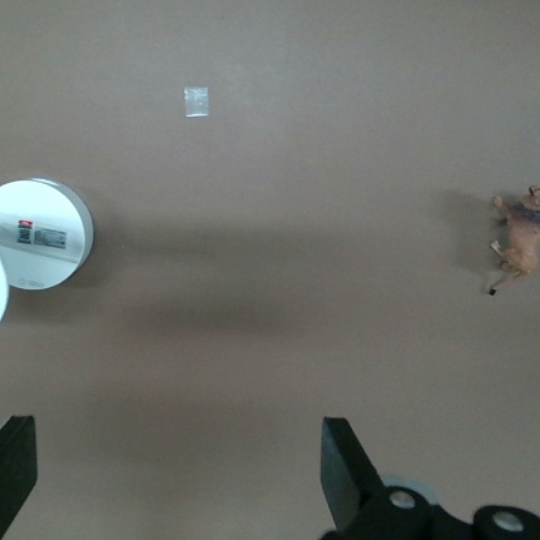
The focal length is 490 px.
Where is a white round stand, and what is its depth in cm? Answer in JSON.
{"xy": [35, 219], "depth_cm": 51.0}
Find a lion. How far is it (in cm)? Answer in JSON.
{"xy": [539, 208], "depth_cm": 47.0}
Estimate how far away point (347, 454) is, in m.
0.125
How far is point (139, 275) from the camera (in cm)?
54.9
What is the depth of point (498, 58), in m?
0.497
